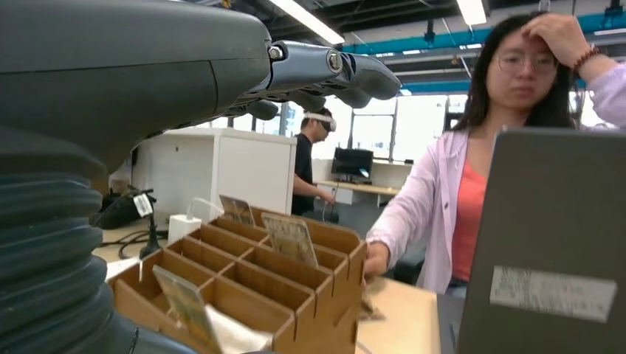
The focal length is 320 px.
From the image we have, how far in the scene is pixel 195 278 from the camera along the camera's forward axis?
0.302 metres
